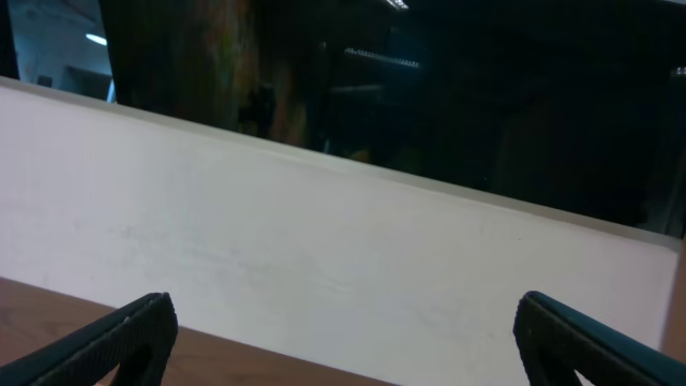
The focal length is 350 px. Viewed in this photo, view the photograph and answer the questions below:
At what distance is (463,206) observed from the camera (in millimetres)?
621

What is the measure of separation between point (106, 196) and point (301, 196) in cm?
37.2

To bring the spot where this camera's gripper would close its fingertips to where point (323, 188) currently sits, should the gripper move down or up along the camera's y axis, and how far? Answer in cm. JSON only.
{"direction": "up", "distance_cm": 4.1}

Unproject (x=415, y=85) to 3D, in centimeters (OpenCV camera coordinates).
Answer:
(13.6, -19.2, 62.7)

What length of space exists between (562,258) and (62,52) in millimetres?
1008

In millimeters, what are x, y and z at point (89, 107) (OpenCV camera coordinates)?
(-475, -159, 654)

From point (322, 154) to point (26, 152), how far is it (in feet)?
1.87

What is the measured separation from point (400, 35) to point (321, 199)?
326 mm

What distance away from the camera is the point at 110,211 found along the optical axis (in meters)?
0.65

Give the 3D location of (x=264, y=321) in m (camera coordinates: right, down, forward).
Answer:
(-0.139, 0.238, 0.636)

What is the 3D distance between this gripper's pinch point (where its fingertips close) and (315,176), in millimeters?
543

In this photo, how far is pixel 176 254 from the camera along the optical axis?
645 millimetres

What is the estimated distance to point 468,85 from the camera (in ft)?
2.04

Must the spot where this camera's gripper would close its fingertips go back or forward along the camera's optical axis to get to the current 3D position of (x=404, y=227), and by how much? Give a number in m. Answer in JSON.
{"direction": "forward", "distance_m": 0.530}

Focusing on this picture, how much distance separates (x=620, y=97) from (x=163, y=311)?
0.77 meters

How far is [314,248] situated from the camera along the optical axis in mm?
632

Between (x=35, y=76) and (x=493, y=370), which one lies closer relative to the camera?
(x=493, y=370)

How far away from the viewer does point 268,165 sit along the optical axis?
63.6 centimetres

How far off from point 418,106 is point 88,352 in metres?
0.63

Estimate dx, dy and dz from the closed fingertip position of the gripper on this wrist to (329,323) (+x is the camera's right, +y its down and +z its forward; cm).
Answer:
(-1.8, 20.4, 53.6)

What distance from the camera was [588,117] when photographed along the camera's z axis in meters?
0.61

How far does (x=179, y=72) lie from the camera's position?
0.65 meters

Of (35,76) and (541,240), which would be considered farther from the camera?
(35,76)

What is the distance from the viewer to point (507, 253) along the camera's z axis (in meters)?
0.62

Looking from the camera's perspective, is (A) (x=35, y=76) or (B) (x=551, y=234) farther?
(A) (x=35, y=76)
